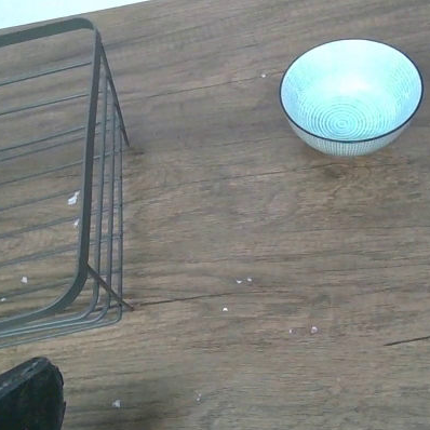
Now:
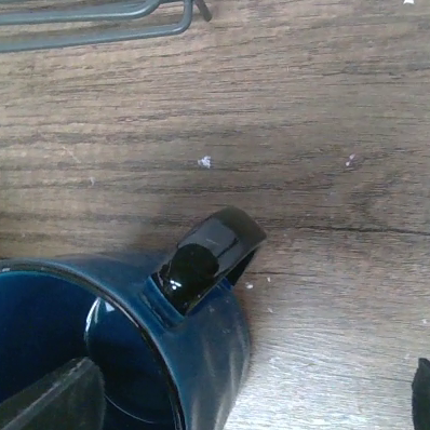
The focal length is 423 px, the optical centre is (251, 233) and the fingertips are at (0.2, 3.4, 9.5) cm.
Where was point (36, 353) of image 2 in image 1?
out of view
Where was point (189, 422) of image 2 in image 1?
out of view
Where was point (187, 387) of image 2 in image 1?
out of view
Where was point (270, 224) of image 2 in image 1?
out of view
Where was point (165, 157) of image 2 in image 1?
[93, 402]
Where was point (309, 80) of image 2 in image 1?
[176, 352]
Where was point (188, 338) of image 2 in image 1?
out of view
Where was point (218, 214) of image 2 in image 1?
out of view
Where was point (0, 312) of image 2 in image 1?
out of view
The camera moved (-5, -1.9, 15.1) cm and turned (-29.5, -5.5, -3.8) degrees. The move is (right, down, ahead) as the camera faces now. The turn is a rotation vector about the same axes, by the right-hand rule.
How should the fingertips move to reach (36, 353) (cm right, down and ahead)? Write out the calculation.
In image 1: out of view, so can't triangulate
Depth by eye: about 16.0 cm
Right of the camera = (x - centre x) * depth / focal length = (36 - 251) * 16.0 / 423 = -8.1 cm
Down from the camera = (y - centre y) * depth / focal length = (353 - 233) * 16.0 / 423 = 4.5 cm
Offset = (right, down, depth) - fingertips = (-8.1, 4.5, 16.0) - (0.2, 3.4, 9.5) = (-8.3, 1.1, 6.5) cm
Is that point where the fingertips would close? no
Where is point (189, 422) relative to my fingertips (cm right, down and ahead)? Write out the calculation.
In image 1: out of view, so can't triangulate
Depth by eye: about 10.6 cm
Right of the camera = (x - centre x) * depth / focal length = (189 - 251) * 10.6 / 423 = -1.6 cm
Down from the camera = (y - centre y) * depth / focal length = (422 - 233) * 10.6 / 423 = 4.7 cm
Offset = (right, down, depth) - fingertips = (-1.6, 4.7, 10.6) - (0.2, 3.4, 9.5) = (-1.8, 1.3, 1.1) cm
Is that point where the fingertips would close? maybe
